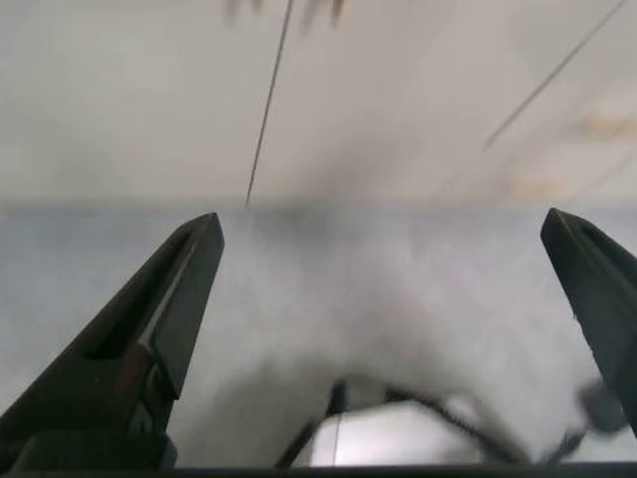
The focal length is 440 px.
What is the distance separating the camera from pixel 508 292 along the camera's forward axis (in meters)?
1.069

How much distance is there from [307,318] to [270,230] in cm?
20.6

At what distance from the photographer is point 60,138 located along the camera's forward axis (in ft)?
1.958

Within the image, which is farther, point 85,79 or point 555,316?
point 555,316

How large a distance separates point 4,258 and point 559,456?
3.880 feet

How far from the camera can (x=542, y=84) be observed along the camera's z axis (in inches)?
24.83

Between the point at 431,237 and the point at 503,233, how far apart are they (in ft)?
0.761

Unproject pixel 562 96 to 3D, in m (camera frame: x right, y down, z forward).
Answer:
(0.386, -0.226, 0.662)

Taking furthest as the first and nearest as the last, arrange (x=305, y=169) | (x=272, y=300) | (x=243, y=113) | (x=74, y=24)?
(x=272, y=300)
(x=305, y=169)
(x=243, y=113)
(x=74, y=24)

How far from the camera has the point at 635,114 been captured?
74.4 cm

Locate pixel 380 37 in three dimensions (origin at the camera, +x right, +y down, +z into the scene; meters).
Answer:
(0.074, -0.237, 0.512)

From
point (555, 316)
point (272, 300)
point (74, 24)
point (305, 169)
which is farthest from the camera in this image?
point (555, 316)

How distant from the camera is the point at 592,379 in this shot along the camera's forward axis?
1.034m

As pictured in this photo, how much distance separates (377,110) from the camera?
0.633 m

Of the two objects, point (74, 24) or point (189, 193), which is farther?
point (189, 193)

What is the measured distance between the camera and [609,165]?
923mm

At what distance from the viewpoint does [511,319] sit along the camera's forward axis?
3.405 ft

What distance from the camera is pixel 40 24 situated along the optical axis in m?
0.444

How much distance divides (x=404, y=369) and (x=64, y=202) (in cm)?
70.1

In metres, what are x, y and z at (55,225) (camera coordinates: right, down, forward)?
(-0.482, -0.025, 0.843)

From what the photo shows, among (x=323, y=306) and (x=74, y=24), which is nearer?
(x=74, y=24)

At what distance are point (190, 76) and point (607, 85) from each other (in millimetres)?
620

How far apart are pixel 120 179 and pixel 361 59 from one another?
41.4 centimetres
